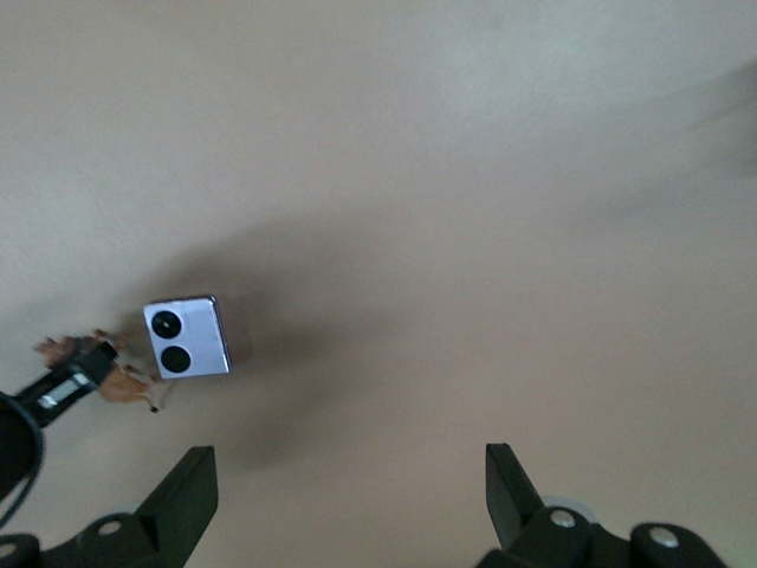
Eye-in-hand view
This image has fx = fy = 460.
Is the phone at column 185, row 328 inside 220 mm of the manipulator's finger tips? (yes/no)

No.

